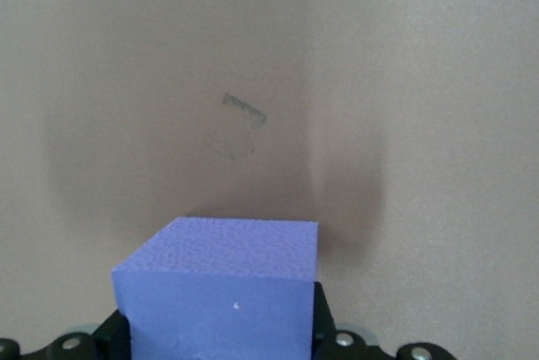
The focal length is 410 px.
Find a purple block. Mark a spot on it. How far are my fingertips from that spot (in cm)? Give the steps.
Where the fingertips would meet: at (228, 316), depth ≈ 16.4 cm
Purple block: at (214, 295), depth ≈ 11.3 cm
Forward = object depth − fingertip depth = 11.3 − 16.4 = -5.1 cm
Right of the fingertips ≈ -0.1 cm
Down from the fingertips ≈ -2.5 cm
Total distance = √(forward² + right² + down²) = √((-5.1)² + (-0.1)² + (-2.5)²) = 5.7 cm
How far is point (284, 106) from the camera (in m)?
0.167
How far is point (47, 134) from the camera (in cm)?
18.6
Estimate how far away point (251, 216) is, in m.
0.174
